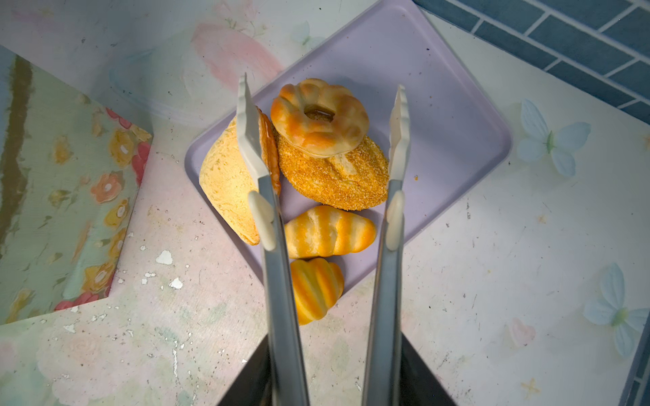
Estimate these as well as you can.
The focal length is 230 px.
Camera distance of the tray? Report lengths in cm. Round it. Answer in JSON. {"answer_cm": 32}
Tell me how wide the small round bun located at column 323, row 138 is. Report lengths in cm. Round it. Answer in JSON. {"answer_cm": 10}
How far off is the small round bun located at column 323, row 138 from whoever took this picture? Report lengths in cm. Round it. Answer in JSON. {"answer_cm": 22}
